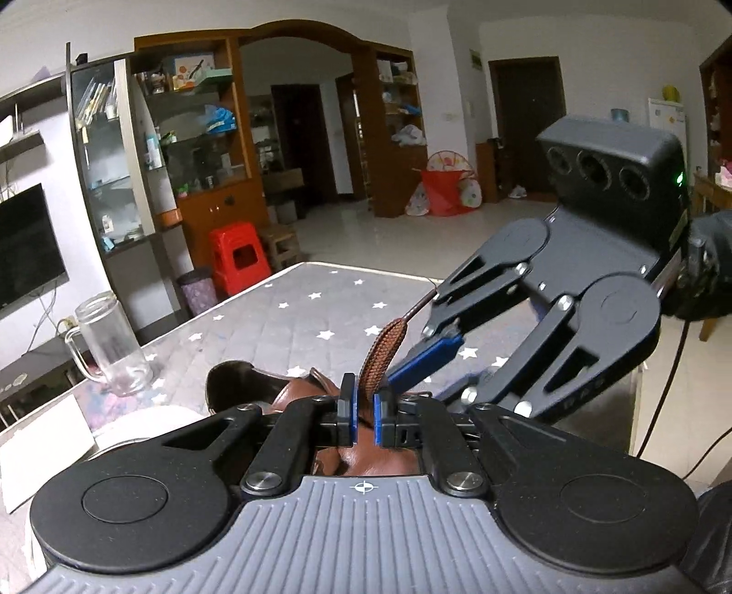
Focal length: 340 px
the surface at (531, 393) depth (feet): 0.4
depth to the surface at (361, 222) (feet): 12.6
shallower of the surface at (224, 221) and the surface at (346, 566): surface at (346, 566)
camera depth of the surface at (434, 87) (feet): 11.4
